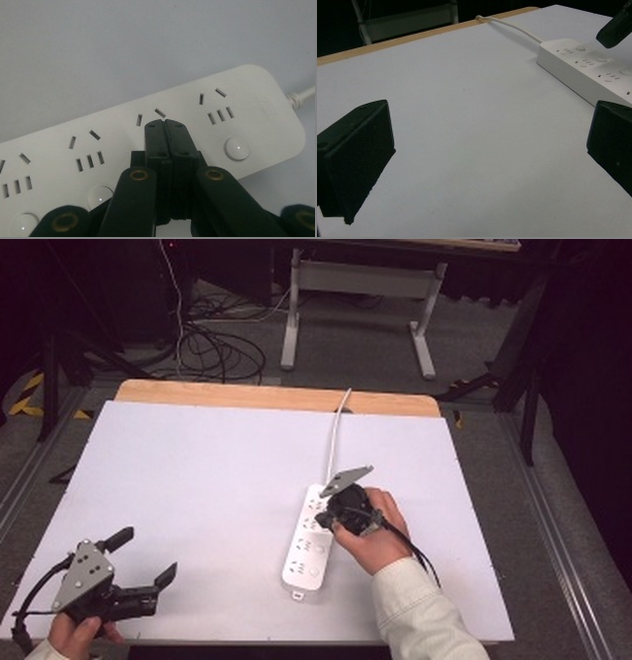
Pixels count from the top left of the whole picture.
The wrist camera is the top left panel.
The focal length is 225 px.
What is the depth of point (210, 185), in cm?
6.6
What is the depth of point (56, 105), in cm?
17.6
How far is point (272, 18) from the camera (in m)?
0.206
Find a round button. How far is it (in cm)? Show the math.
Pixel: (237, 148)
Edge pixels: (227, 140), (245, 158)
Apparent size = sqrt((245 - 227)**2 + (158 - 140)**2) = 25 px
Real size ~ 1.5 cm
Distance from the camera = focal length * real size / apparent size = 225 * 1.5 / 25 = 13.5 cm
